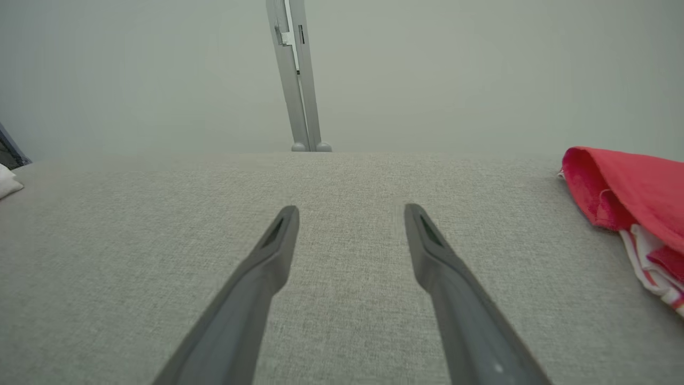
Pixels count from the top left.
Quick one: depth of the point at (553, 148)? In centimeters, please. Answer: ~60.3cm
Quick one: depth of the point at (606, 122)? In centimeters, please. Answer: ~55.5cm
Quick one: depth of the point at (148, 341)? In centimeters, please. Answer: ~14.6cm
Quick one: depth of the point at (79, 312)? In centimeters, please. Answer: ~16.3cm
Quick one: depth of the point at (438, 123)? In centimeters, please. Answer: ~61.0cm
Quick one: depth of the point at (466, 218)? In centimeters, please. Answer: ~21.3cm
